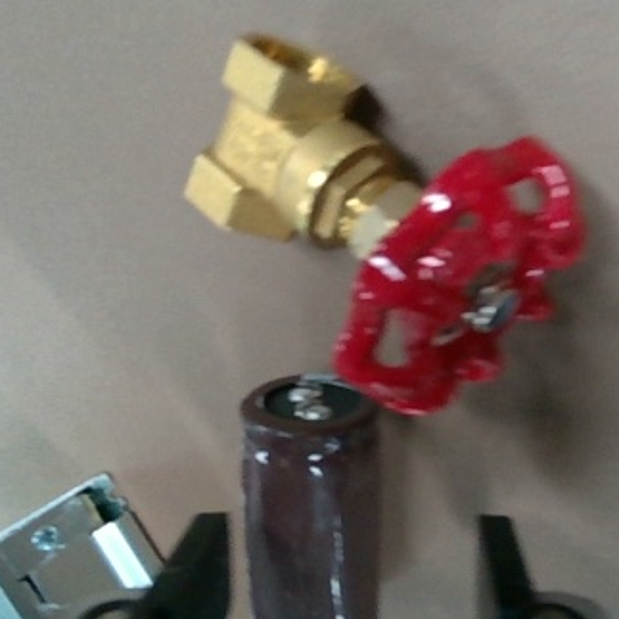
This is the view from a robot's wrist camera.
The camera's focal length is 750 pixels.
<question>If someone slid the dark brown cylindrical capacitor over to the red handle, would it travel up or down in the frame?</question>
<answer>Up.</answer>
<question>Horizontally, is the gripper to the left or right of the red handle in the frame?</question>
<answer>Left.</answer>
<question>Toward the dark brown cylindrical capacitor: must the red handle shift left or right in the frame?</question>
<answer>Left.</answer>
